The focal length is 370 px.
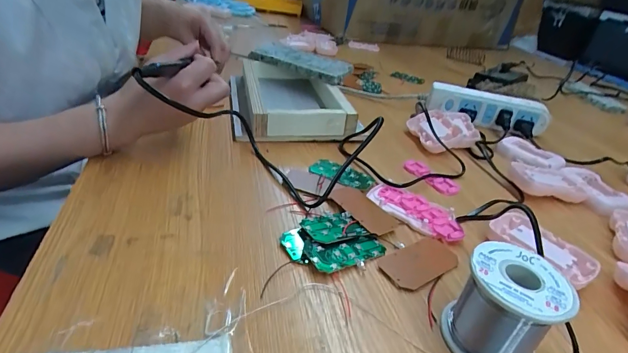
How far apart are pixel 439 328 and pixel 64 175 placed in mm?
514

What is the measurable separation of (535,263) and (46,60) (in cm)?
51.7

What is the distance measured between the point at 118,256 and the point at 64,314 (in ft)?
0.191

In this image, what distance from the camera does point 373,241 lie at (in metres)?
0.332

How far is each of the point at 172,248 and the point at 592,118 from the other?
92.3 centimetres

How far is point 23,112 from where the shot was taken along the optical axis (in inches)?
16.80

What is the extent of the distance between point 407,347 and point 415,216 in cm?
15.0

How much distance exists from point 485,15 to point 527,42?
1.446m

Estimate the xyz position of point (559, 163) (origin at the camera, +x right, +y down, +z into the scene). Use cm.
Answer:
(34.0, -1.8, 51.1)

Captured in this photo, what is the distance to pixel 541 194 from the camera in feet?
1.441

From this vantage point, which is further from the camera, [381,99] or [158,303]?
[381,99]

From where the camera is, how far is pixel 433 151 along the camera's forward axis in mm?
520

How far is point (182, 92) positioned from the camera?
379 millimetres

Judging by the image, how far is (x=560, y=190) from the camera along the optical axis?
1.463 feet

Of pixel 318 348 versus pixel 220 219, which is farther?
pixel 220 219

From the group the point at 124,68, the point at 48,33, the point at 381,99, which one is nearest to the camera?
the point at 48,33

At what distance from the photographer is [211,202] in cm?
36.2

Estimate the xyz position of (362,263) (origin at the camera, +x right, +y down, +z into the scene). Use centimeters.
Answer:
(4.0, 7.2, 30.5)

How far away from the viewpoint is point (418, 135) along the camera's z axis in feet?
1.784

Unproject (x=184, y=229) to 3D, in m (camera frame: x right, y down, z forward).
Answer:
(-0.113, 0.046, 0.321)

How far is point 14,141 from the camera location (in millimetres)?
369

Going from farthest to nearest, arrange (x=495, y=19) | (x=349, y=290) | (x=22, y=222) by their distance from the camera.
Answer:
(x=495, y=19), (x=22, y=222), (x=349, y=290)

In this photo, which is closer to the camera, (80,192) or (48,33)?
(80,192)
